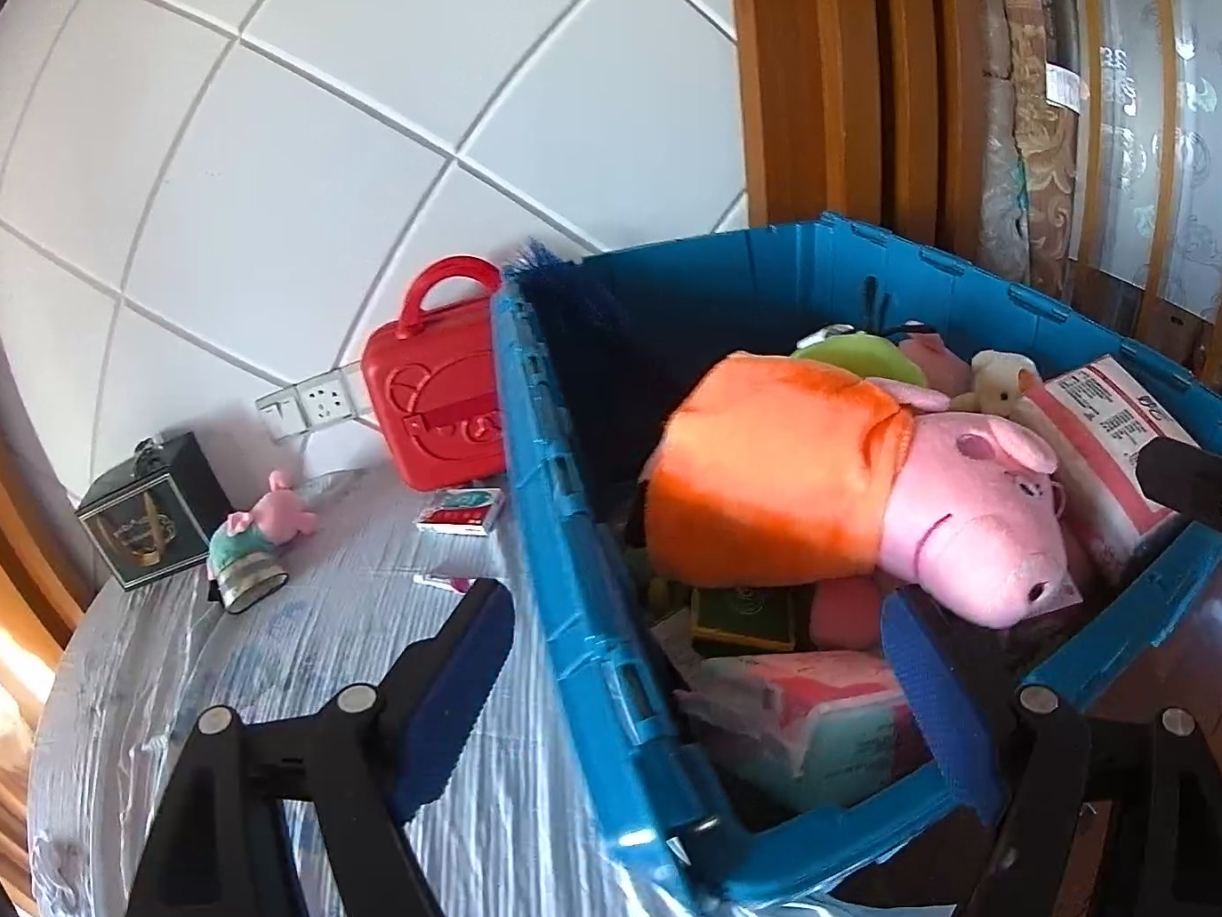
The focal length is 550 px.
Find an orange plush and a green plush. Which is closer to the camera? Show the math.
Orange plush: at (771, 486), depth ≈ 21.6 cm
Green plush: at (864, 355), depth ≈ 29.9 cm
Depths: 21.6 < 29.9
Answer: orange plush
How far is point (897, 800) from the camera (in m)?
0.112
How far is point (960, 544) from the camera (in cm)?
17.9
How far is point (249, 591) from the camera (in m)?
0.517
